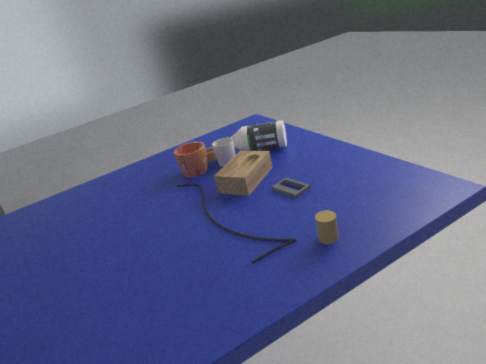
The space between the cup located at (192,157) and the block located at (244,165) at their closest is 3.2 in.
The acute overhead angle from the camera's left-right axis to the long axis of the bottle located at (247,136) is 7°.
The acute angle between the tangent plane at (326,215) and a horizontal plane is 0°.
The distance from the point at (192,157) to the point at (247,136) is 5.7 in.
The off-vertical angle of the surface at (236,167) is 90°.
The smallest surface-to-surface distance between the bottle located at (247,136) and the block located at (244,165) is 2.2 in.
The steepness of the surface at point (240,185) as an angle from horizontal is 90°.
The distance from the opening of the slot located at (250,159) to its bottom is 0.4 in.
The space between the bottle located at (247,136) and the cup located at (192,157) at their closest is 2.4 in.
